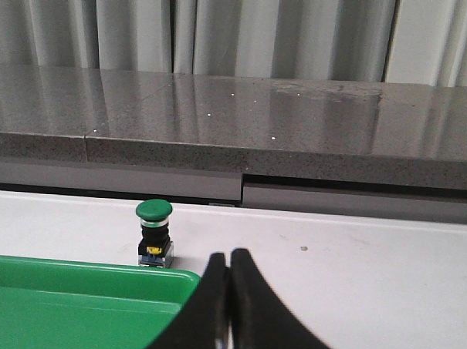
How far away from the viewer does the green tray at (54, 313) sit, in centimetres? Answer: 35.9 cm
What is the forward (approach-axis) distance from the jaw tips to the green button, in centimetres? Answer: 26.0 cm
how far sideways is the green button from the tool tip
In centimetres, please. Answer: Left 8.0 cm
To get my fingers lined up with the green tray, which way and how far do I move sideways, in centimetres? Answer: Left 16.5 cm
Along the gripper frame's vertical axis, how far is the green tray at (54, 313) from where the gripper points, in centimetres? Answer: Down 17.6 cm
